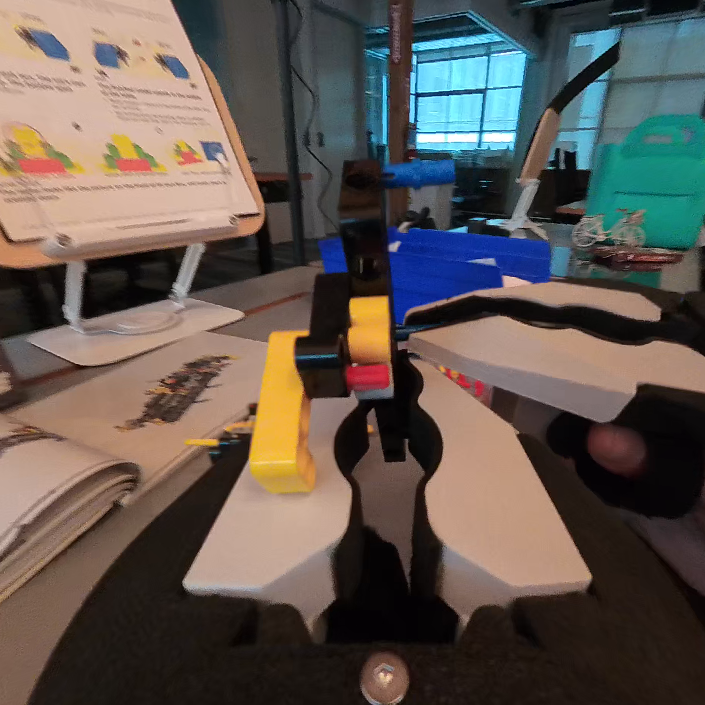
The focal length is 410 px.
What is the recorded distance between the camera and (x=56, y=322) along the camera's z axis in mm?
1810

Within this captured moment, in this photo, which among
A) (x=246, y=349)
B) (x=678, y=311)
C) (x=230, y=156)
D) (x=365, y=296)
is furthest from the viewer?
(x=230, y=156)

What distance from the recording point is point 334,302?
0.09m

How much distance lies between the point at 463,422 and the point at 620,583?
0.05 m

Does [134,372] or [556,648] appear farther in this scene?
[134,372]

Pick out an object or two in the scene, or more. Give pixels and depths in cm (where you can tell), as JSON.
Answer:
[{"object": "table", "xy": [245, 287], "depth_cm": 79.9}, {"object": "yellow beam", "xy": [279, 413], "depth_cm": 7.5}, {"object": "instruction booklet", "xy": [66, 434]}, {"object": "printed sheet", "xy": [66, 81], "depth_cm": 47.8}]

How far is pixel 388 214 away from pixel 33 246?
4.58 meters

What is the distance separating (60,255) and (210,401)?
202 mm

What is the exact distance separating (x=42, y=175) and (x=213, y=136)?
21.6cm

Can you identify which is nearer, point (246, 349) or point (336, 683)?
point (336, 683)

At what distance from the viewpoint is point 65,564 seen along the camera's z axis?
0.796ft

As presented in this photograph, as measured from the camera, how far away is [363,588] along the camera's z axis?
207 mm

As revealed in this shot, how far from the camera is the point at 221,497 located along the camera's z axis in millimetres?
79

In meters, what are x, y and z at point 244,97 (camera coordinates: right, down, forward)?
(-1.034, -2.499, 4.501)

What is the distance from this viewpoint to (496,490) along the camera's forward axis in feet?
0.25

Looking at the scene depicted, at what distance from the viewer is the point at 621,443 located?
11.6cm

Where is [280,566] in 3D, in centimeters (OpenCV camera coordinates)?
(-1.1, 3.5, 6.5)

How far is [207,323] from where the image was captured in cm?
60.9
